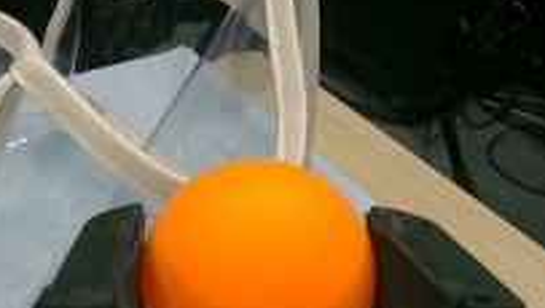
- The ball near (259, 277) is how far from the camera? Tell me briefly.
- The ball near (259, 277) lies at roughly 7.2 cm from the camera.
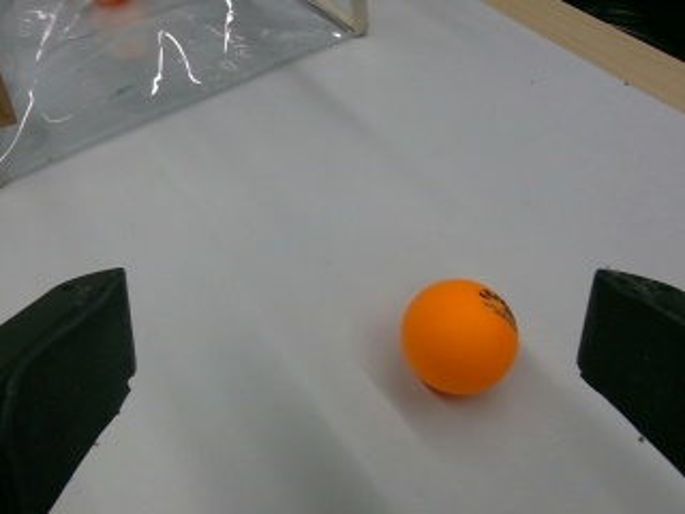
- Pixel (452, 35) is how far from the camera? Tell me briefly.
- Pixel (452, 35) lies at roughly 32.3 cm from the camera.
